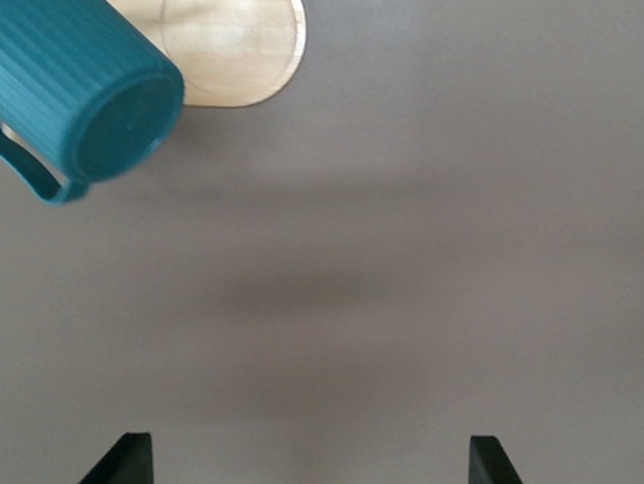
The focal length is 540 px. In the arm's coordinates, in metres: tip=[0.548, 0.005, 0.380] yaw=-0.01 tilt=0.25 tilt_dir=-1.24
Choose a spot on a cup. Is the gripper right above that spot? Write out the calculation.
Cup: pixel (49, 61)
Spot straight below the gripper: (303, 179)
Error right in the image ≈ -0.108 m
Error up in the image ≈ 0.113 m
Image right, in the arm's axes = (cos(yaw), sin(yaw)) = (cos(-0.01), sin(-0.01)) = (1.000, -0.010)
Image up, in the arm's axes = (-sin(yaw), cos(yaw)) = (0.010, 1.000)
Move = error right × image right + error up × image up = -0.108 × (1.000, -0.010) + 0.113 × (0.010, 1.000) = (-0.107, 0.114) m
New position = tip + move = (0.548, 0.005) + (-0.107, 0.114) = (0.441, 0.119) m
Distance to move = √((-0.107)² + 0.114²) = 0.156 m
Lined up (within 0.02 m)? 0.156 ≥ 0.02, so no
